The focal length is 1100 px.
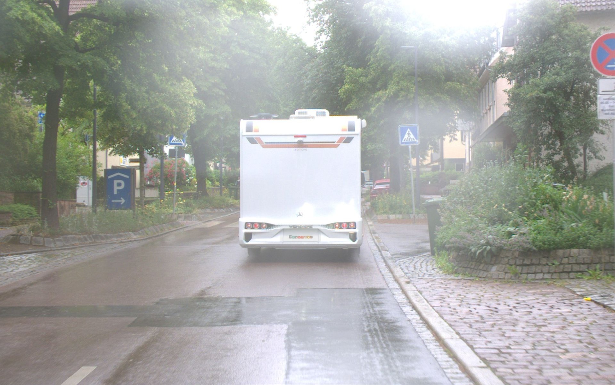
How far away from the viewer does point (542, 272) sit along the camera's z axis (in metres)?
15.0

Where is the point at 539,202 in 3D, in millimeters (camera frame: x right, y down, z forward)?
(3597, 207, 16878)

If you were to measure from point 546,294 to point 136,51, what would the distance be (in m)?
15.9

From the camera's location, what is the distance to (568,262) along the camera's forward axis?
48.6 ft

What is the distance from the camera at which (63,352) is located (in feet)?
31.5

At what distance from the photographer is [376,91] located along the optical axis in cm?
4367

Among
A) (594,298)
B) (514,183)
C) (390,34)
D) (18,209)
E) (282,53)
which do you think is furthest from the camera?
(282,53)

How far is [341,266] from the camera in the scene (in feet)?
63.3

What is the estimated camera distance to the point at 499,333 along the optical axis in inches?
416

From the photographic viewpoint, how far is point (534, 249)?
598 inches

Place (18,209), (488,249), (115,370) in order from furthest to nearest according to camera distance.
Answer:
(18,209), (488,249), (115,370)

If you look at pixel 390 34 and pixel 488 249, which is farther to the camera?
pixel 390 34

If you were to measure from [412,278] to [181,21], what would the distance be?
12046 mm

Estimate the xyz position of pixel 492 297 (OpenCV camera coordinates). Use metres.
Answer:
(2.33, 1.34, 13.66)

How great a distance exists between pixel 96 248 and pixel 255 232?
7318 mm

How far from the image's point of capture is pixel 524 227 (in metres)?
16.4

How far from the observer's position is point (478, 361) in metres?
8.94

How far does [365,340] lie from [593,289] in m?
6.08

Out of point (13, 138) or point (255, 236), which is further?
point (13, 138)

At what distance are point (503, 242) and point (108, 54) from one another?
47.3 ft

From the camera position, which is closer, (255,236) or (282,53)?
(255,236)

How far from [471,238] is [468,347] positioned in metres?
6.90

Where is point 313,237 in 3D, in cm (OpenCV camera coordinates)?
(14, 86, 1940)
